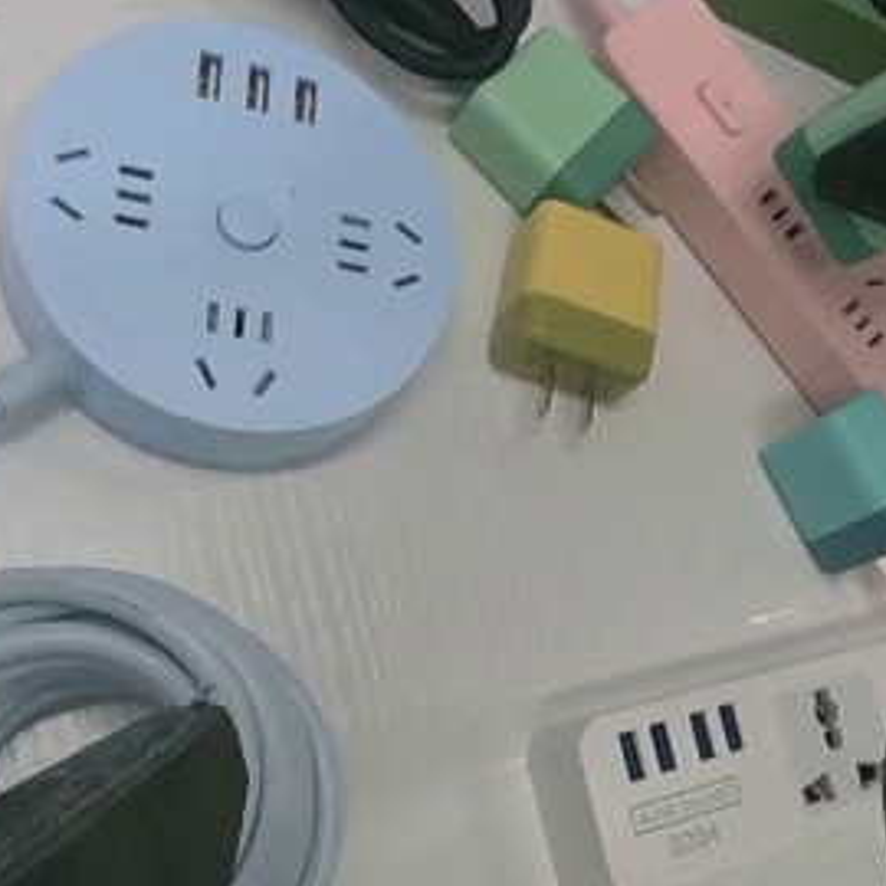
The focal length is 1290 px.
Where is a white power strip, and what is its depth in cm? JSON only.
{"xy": [690, 785], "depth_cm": 33.4}
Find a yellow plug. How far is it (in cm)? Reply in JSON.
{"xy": [589, 277], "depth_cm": 35.6}
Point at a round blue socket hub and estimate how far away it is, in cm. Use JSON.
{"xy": [231, 254], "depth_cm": 30.8}
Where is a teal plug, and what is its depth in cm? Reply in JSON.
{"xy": [851, 474], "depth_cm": 37.3}
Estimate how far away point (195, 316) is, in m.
0.301
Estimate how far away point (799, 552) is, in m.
0.401
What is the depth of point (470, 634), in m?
0.347
